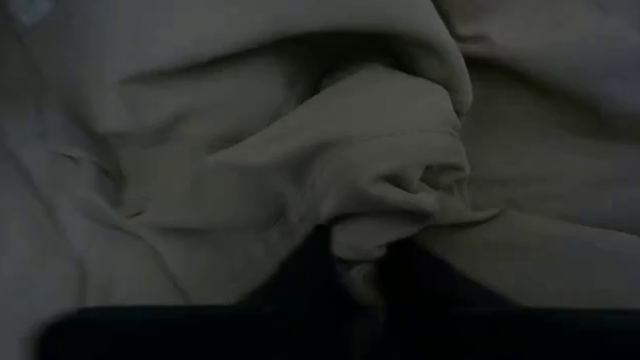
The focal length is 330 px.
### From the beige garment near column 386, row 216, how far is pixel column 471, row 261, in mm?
31

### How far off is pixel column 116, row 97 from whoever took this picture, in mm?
117

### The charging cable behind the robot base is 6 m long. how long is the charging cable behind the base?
The charging cable is 6 m long.

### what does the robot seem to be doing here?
It seems to be grasping or handling a piece of crumpled fabric.

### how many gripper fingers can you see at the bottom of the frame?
two

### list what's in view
crumpled fabric, dark gripper

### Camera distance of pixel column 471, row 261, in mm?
100

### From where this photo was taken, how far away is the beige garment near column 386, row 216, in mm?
95

